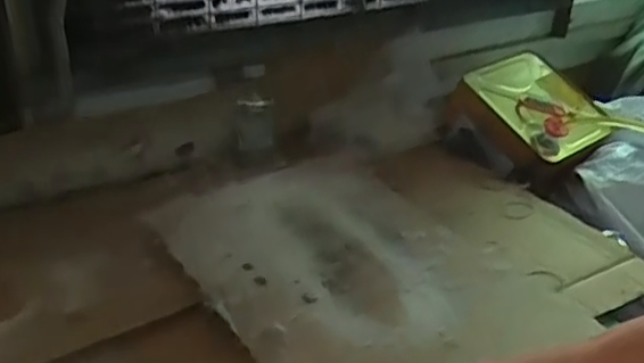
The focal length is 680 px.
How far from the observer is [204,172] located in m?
1.143

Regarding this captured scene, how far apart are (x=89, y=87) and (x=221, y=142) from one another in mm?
222

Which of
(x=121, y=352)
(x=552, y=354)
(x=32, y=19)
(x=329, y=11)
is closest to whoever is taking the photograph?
(x=552, y=354)

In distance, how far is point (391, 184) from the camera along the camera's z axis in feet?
3.428

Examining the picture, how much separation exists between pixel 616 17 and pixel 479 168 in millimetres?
802

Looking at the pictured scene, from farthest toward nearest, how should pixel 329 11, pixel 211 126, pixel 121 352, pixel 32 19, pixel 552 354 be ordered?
1. pixel 329 11
2. pixel 211 126
3. pixel 32 19
4. pixel 121 352
5. pixel 552 354

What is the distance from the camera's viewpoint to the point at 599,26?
167.3 cm

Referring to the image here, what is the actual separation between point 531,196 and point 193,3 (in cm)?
61.6

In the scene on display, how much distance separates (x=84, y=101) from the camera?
3.517ft

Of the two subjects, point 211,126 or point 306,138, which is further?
point 306,138

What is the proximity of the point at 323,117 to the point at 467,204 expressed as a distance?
32.6 cm

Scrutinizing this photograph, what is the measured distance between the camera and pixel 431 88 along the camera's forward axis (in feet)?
4.654

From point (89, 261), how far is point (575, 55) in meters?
1.265

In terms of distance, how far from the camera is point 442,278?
88.1 centimetres

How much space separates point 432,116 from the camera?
1202mm

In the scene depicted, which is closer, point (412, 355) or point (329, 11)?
point (412, 355)

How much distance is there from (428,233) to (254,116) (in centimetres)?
36.4

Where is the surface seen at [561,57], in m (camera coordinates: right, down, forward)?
(0.579, -0.300, 1.631)

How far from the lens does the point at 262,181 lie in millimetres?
1015

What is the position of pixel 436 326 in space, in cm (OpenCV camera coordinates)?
(13.5, 17.1, 80.9)

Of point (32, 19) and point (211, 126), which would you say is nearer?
point (32, 19)

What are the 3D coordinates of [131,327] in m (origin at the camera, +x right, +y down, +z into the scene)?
(-0.219, 0.167, 0.785)

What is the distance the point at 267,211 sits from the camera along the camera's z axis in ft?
3.117
